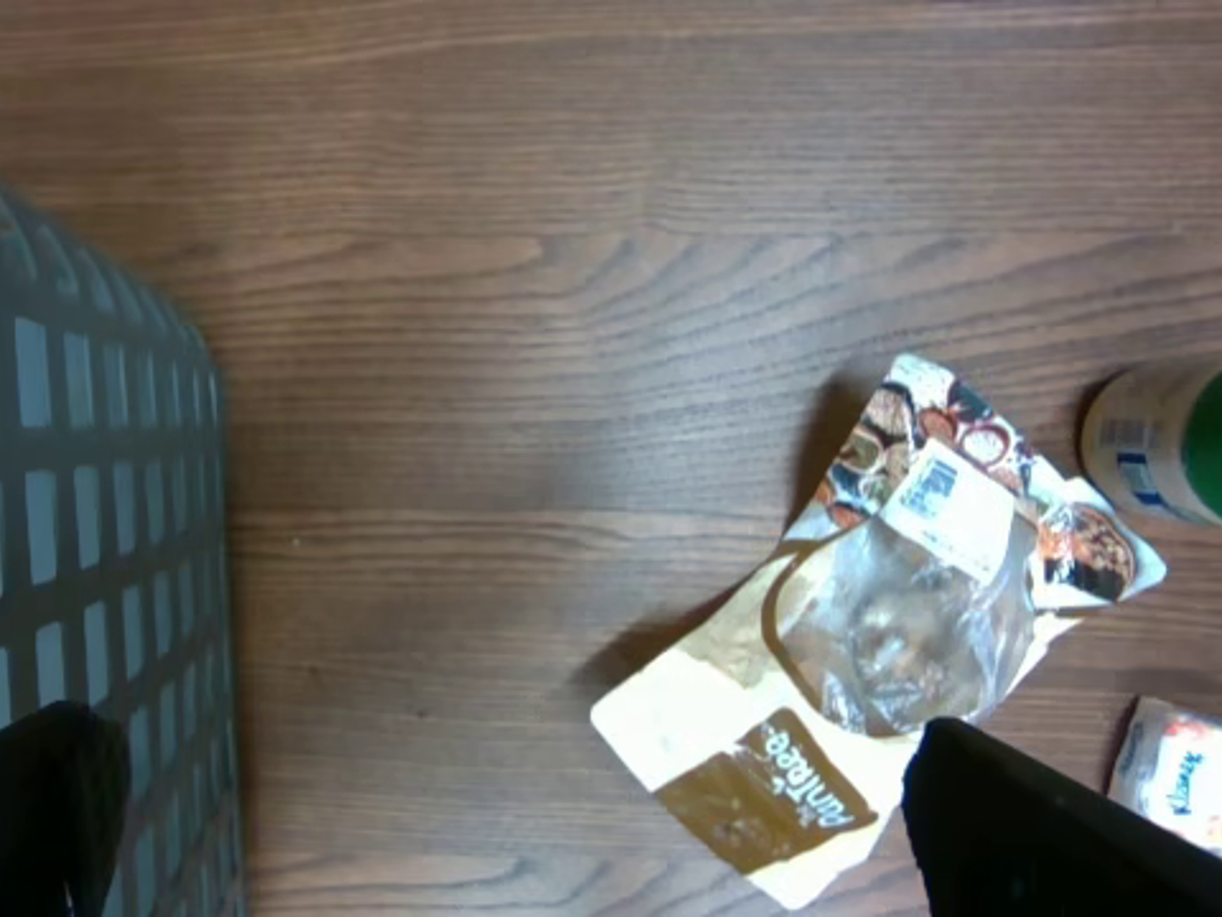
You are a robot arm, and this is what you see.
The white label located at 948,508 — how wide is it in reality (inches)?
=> 1.9
